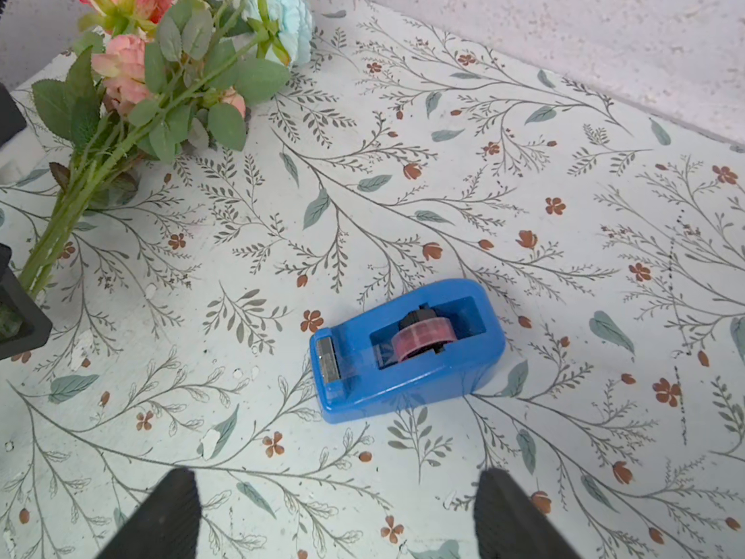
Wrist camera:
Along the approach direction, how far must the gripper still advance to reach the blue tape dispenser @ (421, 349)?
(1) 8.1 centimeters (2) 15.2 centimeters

2

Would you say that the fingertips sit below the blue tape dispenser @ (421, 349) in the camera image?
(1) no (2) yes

2

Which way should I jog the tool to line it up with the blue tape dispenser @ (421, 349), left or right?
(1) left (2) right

2

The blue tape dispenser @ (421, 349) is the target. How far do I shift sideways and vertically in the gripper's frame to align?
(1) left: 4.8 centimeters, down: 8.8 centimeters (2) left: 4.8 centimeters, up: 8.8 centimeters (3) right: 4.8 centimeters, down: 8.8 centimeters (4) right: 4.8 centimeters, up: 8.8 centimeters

3

